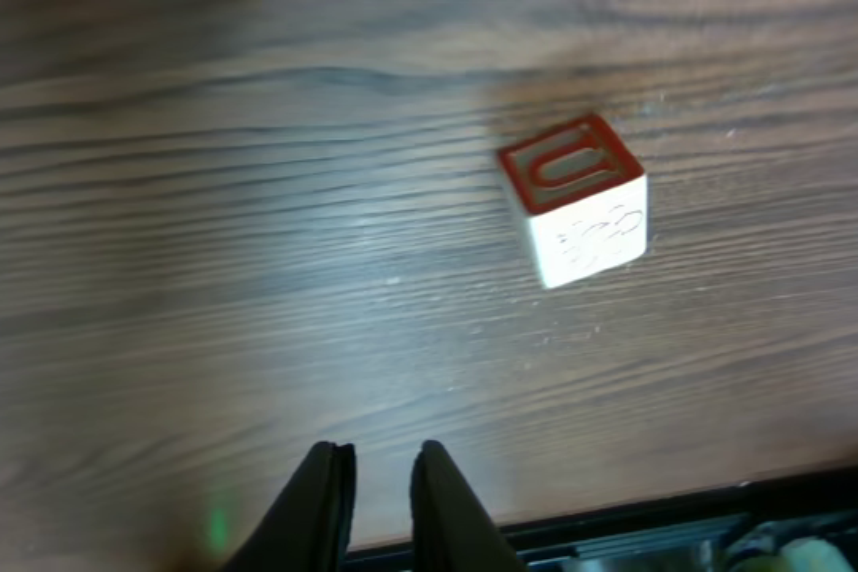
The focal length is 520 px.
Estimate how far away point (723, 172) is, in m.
0.166
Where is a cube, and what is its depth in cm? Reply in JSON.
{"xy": [574, 172], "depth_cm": 13.2}
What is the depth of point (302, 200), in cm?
15.3
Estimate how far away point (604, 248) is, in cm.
14.0
